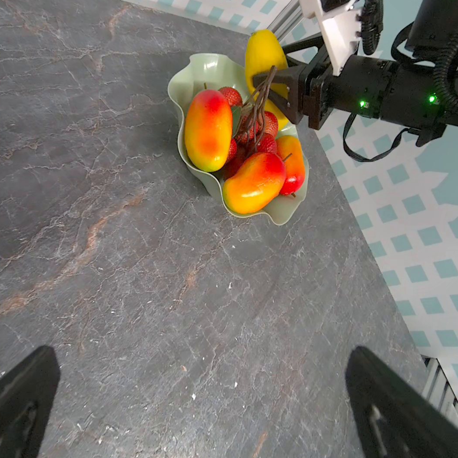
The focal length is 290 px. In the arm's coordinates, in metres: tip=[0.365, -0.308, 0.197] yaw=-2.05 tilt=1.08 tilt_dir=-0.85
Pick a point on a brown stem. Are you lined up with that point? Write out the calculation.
Brown stem: pixel (257, 110)
Going straight down, the gripper lands at: (64, 370)
Error right in the image ~ 0.135 m
Error up in the image ~ 0.240 m
Image right, in the arm's axes = (cos(yaw), sin(yaw)) = (cos(-2.05), sin(-2.05)) = (-0.461, -0.887)
Image up, in the arm's axes = (-sin(yaw), cos(yaw)) = (0.887, -0.461)
Move = error right * image right + error up * image up = 0.135 * (-0.461, -0.887) + 0.240 * (0.887, -0.461) = (0.151, -0.230) m
Goal = tip + move = (0.365, -0.308) + (0.151, -0.230) = (0.516, -0.538) m
Distance to move = sqrt(0.151**2 + (-0.230)**2) = 0.275 m
Lined up (within 0.02 m)? 0.275 >= 0.02, so no
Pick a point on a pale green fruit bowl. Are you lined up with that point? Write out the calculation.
Pale green fruit bowl: pixel (207, 64)
Going straight down, the gripper lands at: (64, 370)
Error right in the image ~ 0.096 m
Error up in the image ~ 0.331 m
Image right, in the arm's axes = (cos(yaw), sin(yaw)) = (cos(-2.05), sin(-2.05)) = (-0.461, -0.887)
Image up, in the arm's axes = (-sin(yaw), cos(yaw)) = (0.887, -0.461)
Move = error right * image right + error up * image up = 0.096 * (-0.461, -0.887) + 0.331 * (0.887, -0.461) = (0.249, -0.238) m
Goal = tip + move = (0.365, -0.308) + (0.249, -0.238) = (0.614, -0.546) m
Distance to move = sqrt(0.249**2 + (-0.238)**2) = 0.344 m
Lined up (within 0.02 m)? 0.344 >= 0.02, so no
